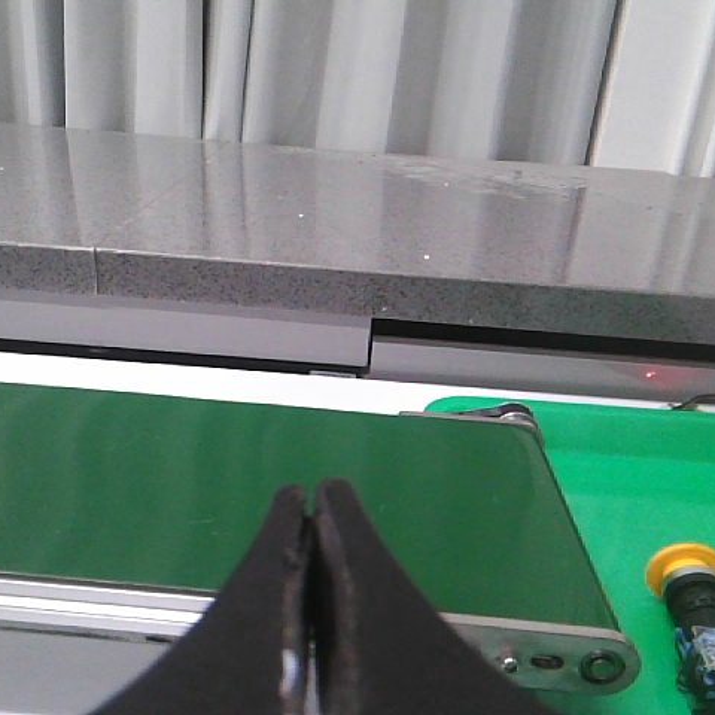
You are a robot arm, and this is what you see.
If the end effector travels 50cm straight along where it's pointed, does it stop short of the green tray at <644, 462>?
No

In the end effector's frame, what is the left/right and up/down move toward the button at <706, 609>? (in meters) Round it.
0.18m right, 0.16m down

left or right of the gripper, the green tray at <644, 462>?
Right

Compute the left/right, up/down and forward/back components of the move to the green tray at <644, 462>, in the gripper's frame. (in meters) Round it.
0.22m right, 0.18m down, 0.35m forward

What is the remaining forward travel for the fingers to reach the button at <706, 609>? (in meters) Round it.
0.18m

